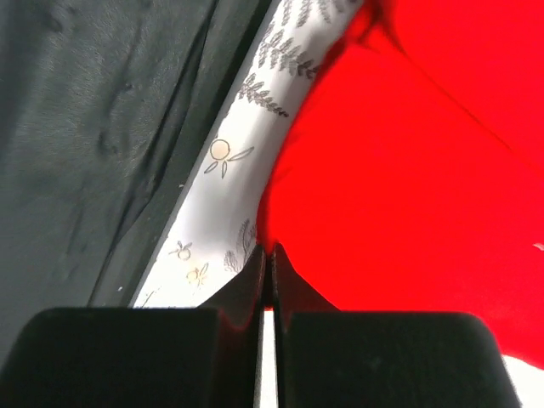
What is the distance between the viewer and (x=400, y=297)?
189mm

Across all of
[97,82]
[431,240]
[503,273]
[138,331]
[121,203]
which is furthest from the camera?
[503,273]

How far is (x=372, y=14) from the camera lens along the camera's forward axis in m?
0.12

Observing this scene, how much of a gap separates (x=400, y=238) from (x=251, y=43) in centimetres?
11.8

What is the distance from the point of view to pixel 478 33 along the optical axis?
0.445 ft

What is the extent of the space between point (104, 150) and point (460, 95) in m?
0.15

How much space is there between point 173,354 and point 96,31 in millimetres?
117

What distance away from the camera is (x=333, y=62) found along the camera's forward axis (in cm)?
12.8

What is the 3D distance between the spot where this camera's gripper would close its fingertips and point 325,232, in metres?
0.03

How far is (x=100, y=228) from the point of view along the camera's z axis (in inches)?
5.46

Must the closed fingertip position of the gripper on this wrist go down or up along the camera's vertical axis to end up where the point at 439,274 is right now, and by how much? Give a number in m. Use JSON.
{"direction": "down", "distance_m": 0.019}

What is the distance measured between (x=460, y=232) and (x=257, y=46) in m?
0.14

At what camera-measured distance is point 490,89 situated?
14.8 centimetres

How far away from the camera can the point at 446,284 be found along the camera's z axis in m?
0.19

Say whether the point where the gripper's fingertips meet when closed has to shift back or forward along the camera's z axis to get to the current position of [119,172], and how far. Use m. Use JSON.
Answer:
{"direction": "back", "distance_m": 0.019}

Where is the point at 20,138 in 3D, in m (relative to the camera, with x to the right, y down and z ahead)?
(-0.089, -0.024, 0.117)

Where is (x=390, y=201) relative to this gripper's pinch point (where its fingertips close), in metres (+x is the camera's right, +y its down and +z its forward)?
(0.059, -0.022, 0.012)

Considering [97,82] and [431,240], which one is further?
[431,240]

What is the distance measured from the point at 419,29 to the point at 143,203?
13.0cm

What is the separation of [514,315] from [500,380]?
0.25 m

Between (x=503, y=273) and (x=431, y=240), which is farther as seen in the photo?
(x=503, y=273)

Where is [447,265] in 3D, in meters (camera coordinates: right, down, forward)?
(0.100, 0.033, 0.189)

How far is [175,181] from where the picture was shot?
0.453ft

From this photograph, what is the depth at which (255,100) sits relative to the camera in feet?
0.43

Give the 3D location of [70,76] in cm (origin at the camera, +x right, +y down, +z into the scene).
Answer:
(-6.9, -4.5, 11.3)

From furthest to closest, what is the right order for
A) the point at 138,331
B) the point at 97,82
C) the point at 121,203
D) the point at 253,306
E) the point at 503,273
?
the point at 503,273
the point at 121,203
the point at 97,82
the point at 253,306
the point at 138,331

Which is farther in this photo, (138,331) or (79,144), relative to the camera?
(79,144)
